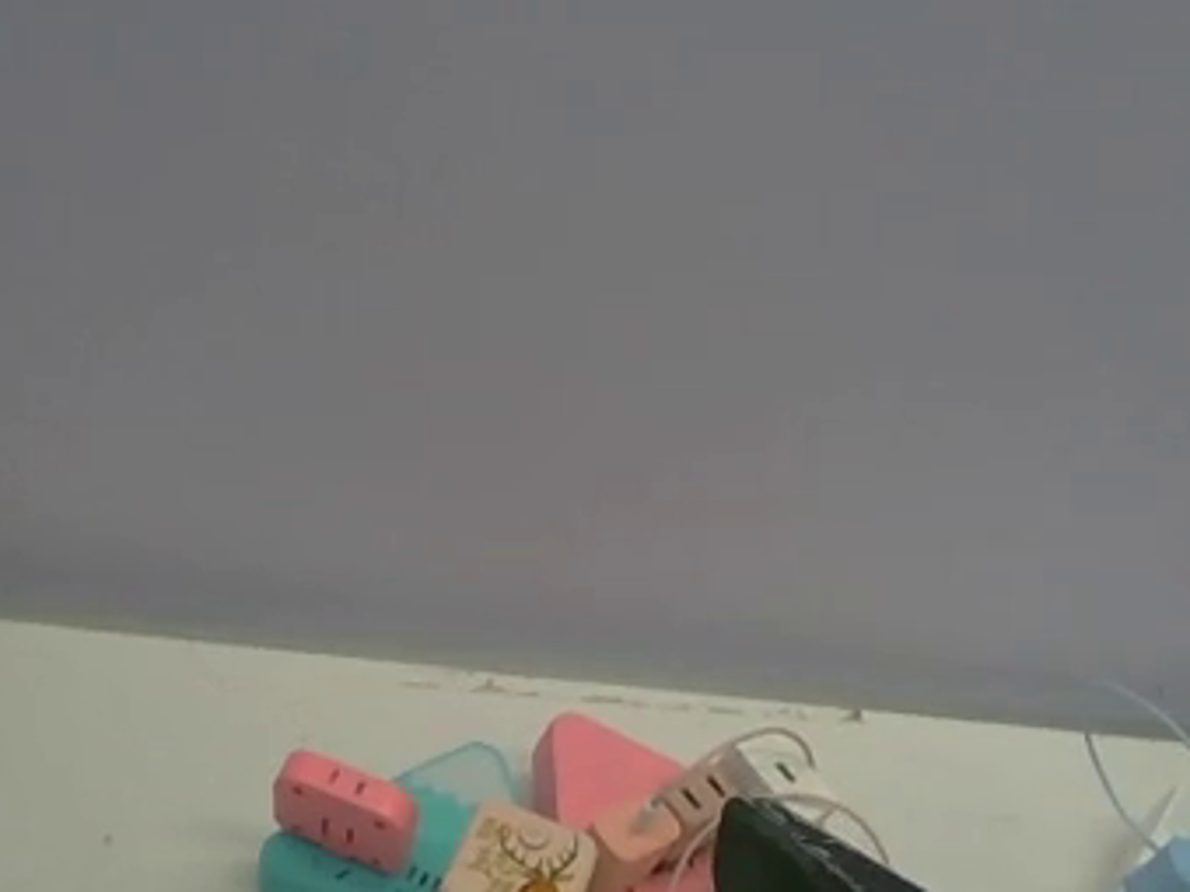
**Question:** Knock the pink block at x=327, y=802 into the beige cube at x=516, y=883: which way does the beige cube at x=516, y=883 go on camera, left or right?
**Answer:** Right.

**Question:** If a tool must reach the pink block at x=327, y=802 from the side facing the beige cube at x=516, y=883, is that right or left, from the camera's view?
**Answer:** Right.

